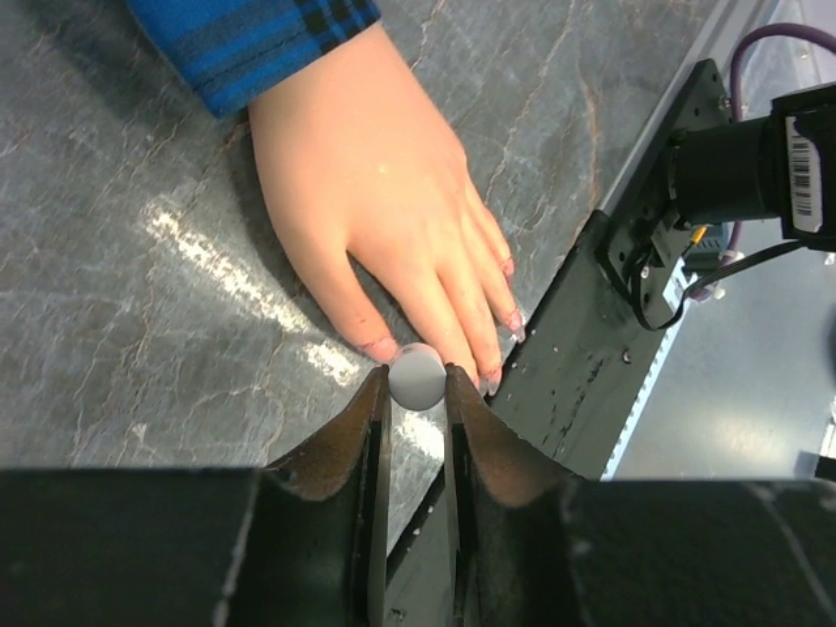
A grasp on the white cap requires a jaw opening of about 0.6 inches.
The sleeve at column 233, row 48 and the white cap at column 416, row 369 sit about 3.9 inches from each other.
